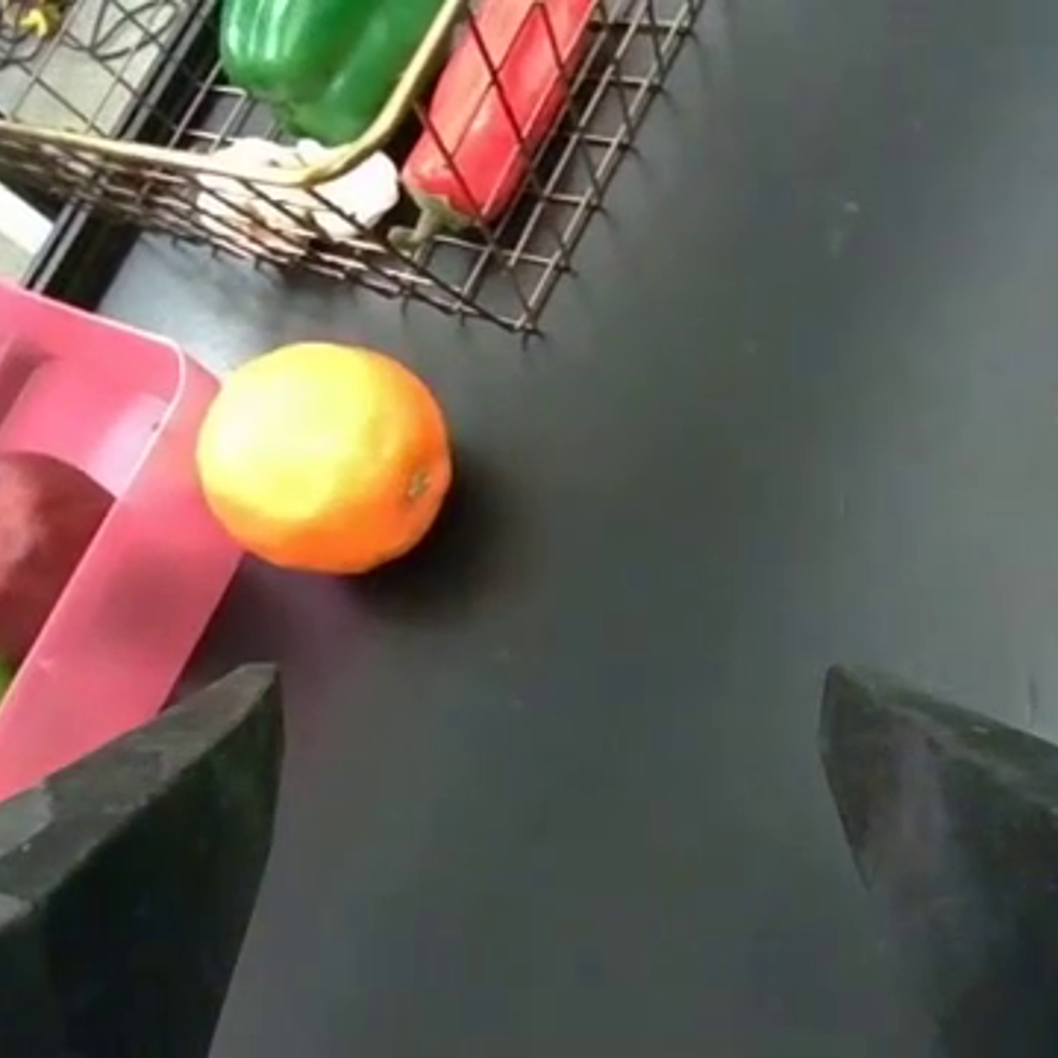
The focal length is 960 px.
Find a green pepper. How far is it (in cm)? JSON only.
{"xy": [315, 54], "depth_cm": 33.8}
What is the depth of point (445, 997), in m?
0.26
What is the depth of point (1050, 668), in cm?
22.7
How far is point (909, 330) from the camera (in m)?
0.27
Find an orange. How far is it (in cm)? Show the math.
Location: (327, 471)
Edges: (198, 458), (448, 458)
Apparent size = 448 − 198 = 250 px
Real size ≈ 7.4 cm
Distance from the camera = focal length × real size / apparent size = 960 × 7.4 / 250 = 28.4 cm
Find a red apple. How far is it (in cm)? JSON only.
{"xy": [7, 530], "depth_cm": 29.7}
